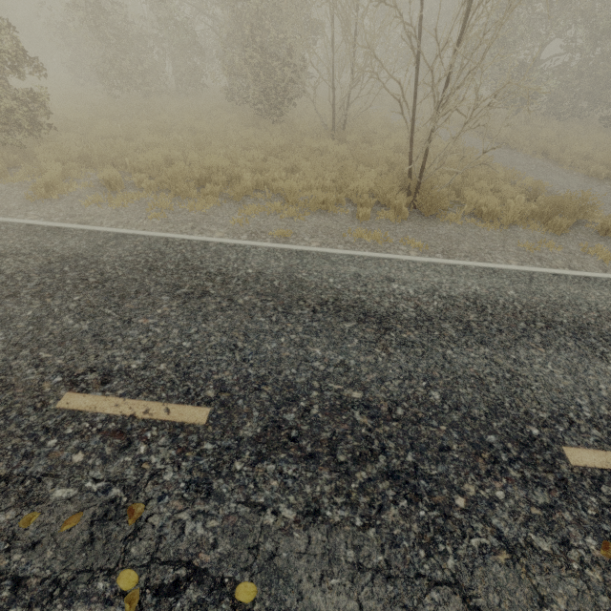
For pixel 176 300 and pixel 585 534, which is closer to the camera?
pixel 585 534

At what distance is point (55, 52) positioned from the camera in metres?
22.4

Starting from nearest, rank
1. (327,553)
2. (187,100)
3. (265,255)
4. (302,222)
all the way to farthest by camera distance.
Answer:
(327,553), (265,255), (302,222), (187,100)

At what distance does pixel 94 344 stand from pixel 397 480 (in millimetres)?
3629

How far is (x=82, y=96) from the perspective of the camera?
15.5 meters

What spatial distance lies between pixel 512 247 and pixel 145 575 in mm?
7838

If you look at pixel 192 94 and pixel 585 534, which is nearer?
pixel 585 534

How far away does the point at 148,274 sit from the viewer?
480 centimetres

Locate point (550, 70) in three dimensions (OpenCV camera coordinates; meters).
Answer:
(13.81, -13.28, 17.23)

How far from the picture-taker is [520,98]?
15516 millimetres

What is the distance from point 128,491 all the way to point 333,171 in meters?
9.56

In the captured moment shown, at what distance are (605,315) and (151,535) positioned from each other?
6410 mm

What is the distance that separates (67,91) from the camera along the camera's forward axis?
52.8ft

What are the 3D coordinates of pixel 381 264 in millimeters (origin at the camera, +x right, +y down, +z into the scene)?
(1363, -728, 5484)

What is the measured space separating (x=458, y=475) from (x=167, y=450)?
2.63 meters

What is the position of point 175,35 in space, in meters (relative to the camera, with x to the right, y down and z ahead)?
(-6.74, -13.95, 15.80)

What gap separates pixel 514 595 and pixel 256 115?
631 inches

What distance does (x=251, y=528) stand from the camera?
2.37m

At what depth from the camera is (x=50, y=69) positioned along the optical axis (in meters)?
23.2

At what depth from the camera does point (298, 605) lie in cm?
206

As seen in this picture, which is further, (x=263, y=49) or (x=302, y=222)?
(x=263, y=49)

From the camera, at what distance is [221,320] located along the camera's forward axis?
4078 mm

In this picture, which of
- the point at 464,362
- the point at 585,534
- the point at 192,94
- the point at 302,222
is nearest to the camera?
the point at 585,534
